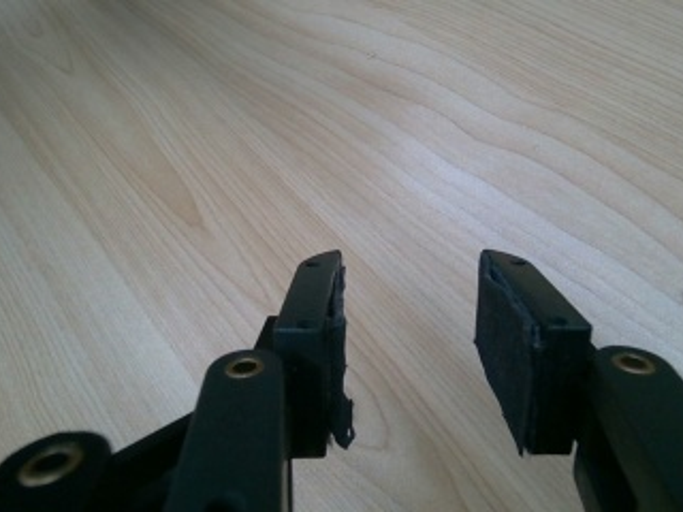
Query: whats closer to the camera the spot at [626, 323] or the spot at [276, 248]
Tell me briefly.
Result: the spot at [626, 323]
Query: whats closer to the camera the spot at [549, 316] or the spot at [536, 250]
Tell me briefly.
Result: the spot at [549, 316]
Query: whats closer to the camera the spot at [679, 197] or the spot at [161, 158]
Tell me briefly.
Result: the spot at [679, 197]
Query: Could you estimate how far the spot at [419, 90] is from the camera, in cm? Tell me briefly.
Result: Maybe 20.6 cm.
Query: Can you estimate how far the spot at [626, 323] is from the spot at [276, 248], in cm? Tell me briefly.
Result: About 13.0 cm.
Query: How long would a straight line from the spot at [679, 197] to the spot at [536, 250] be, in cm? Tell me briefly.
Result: Roughly 5.5 cm.
